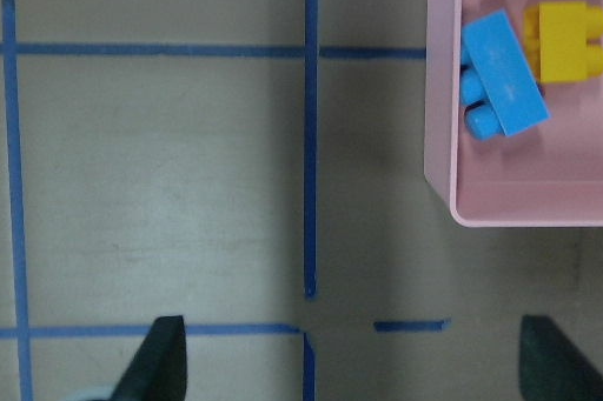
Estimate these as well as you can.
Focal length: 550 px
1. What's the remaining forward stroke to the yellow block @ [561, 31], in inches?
10.9
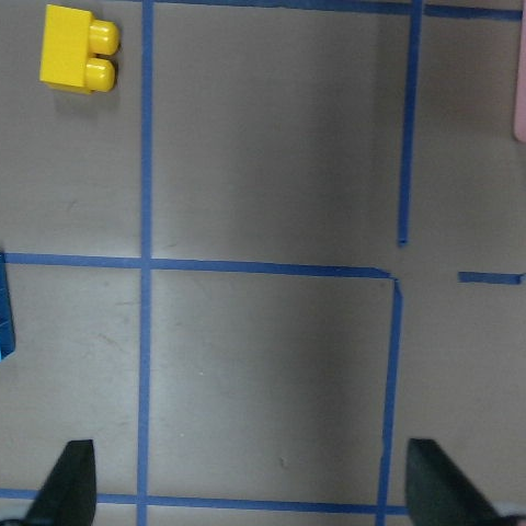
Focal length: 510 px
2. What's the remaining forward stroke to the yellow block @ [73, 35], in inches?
11.5
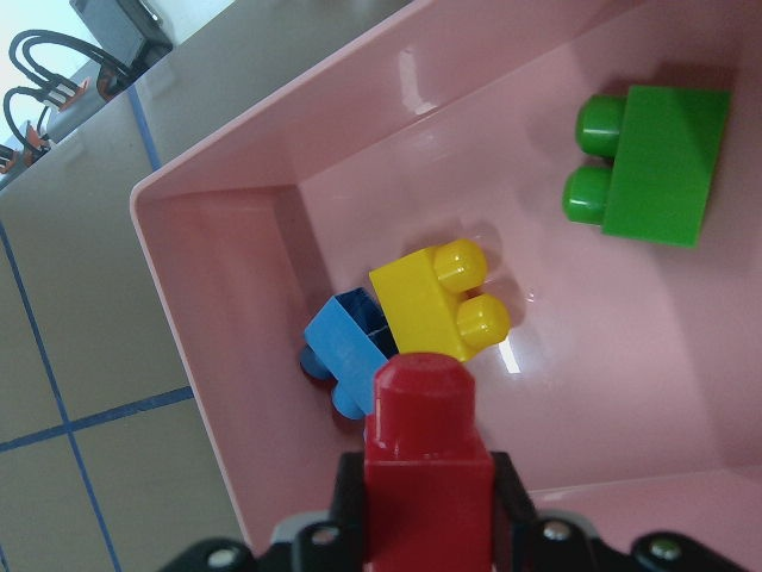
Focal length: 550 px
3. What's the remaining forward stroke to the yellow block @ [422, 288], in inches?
5.4
